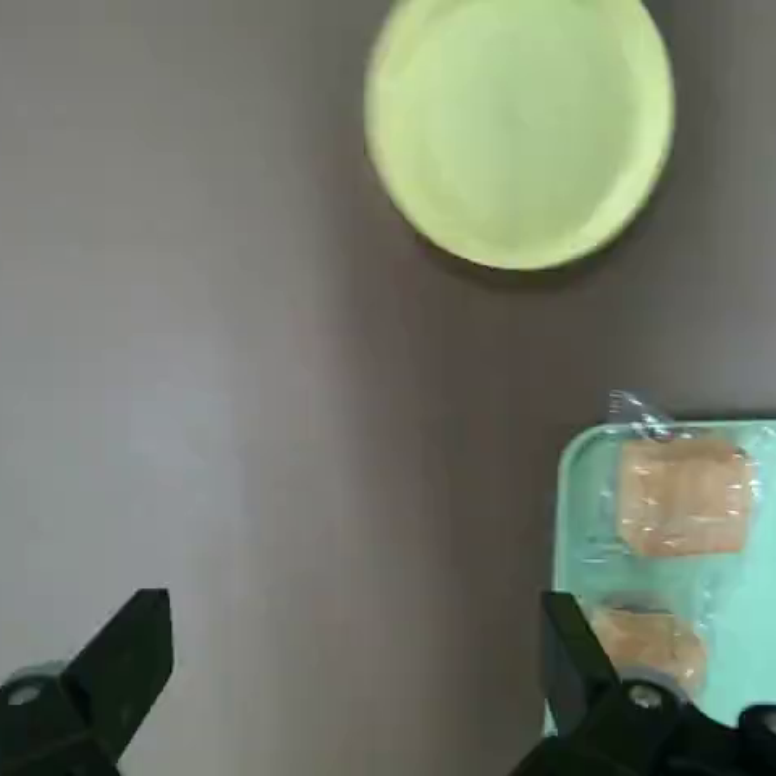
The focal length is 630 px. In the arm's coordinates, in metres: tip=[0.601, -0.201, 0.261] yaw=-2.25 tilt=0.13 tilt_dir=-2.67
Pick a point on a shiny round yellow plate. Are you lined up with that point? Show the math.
Shiny round yellow plate: pixel (521, 113)
Going straight down, the gripper lands at: (340, 403)
Offset right in the image: about 0.115 m
Offset up in the image: about 0.180 m
Image right, in the arm's axes = (cos(yaw), sin(yaw)) = (cos(-2.25), sin(-2.25)) = (-0.628, -0.778)
Image up, in the arm's axes = (-sin(yaw), cos(yaw)) = (0.778, -0.628)
Move = offset right * image right + offset up * image up = 0.115 * (-0.628, -0.778) + 0.180 * (0.778, -0.628) = (0.068, -0.203) m
New position = tip + move = (0.601, -0.201) + (0.068, -0.203) = (0.669, -0.404) m
Distance to move = sqrt(0.068^2 + (-0.203)^2) = 0.214 m
Lined up (within 0.02 m)? 0.214 >= 0.02, so no
